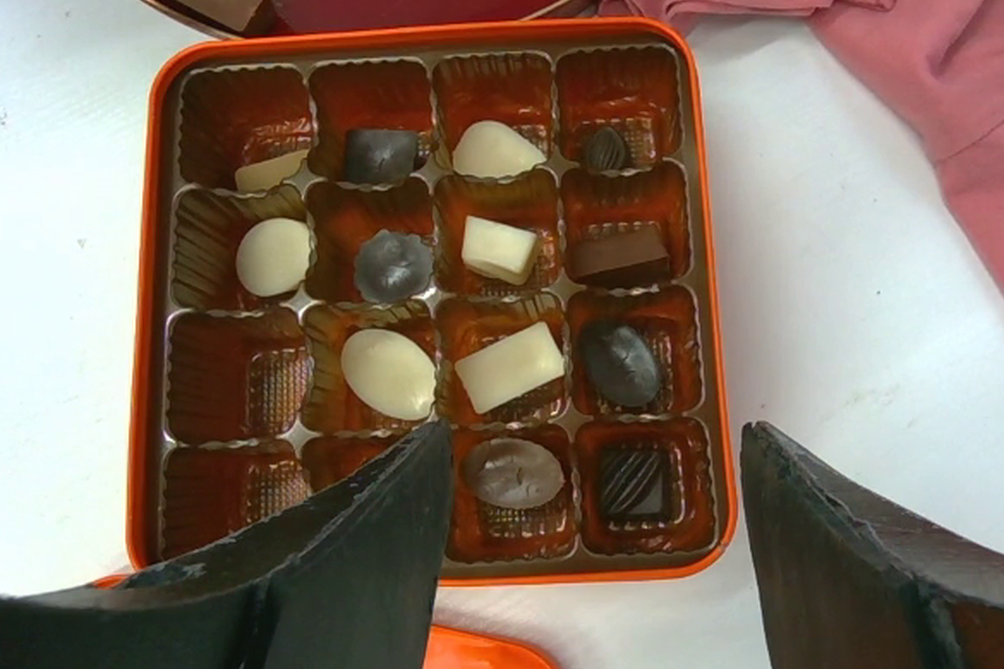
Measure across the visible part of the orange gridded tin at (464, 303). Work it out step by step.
Real size ≈ 18.1 cm
Edge pixels: (139, 313), (714, 296)
Size in pixels = √((714 - 139)² + (313 - 296)²) = 575 px
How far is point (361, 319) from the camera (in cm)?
26.1
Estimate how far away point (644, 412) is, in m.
0.26
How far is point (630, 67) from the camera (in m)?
0.27
